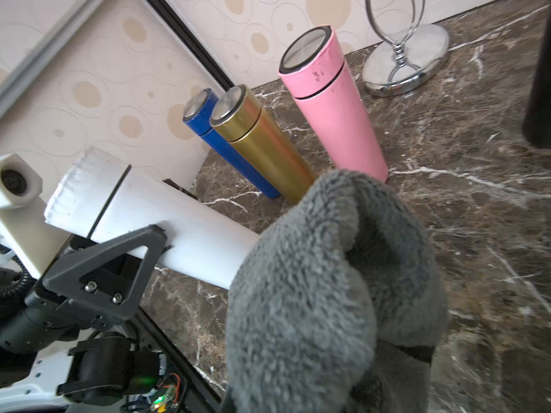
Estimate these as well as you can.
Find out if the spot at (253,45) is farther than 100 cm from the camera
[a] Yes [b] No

[b]

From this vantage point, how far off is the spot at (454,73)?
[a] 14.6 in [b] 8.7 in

[a]

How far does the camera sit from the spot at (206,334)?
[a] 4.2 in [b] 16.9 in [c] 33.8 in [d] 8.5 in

[b]

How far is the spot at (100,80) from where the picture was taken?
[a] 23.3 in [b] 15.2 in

[a]

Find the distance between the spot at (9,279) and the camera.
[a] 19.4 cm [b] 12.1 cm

[a]

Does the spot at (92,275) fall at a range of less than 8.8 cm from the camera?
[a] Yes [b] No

[b]

